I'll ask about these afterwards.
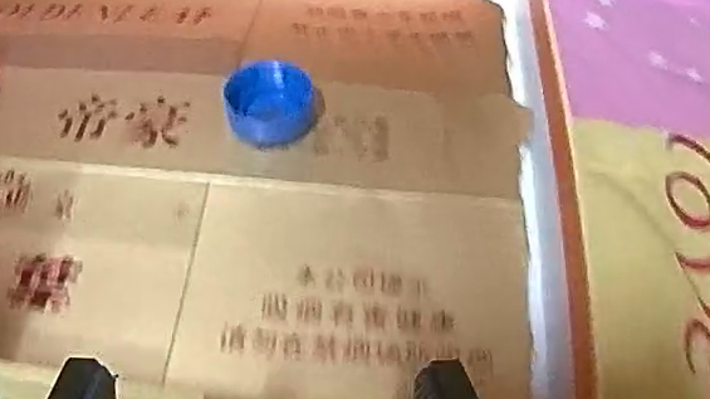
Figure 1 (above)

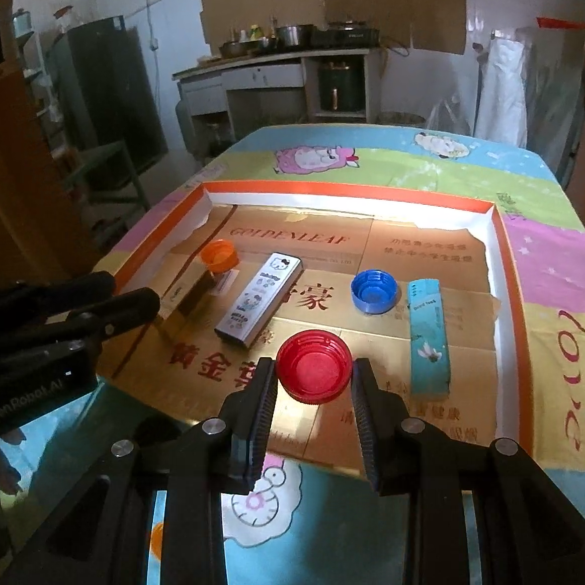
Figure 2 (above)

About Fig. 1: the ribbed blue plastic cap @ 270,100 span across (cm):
3.3
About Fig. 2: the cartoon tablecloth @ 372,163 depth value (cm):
37.4
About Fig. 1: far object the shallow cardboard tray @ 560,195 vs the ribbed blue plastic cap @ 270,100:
ribbed blue plastic cap
